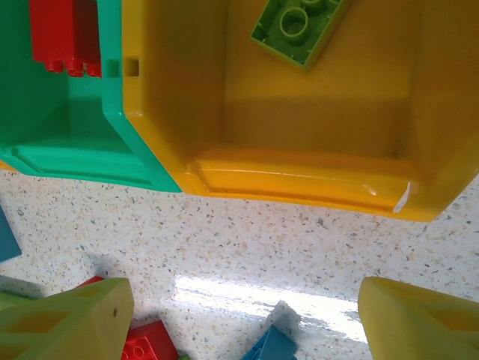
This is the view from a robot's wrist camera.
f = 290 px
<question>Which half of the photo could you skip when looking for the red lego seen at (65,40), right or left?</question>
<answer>right</answer>
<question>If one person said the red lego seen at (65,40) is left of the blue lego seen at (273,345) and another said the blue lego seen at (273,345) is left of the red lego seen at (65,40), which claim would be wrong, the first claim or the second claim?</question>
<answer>the second claim</answer>
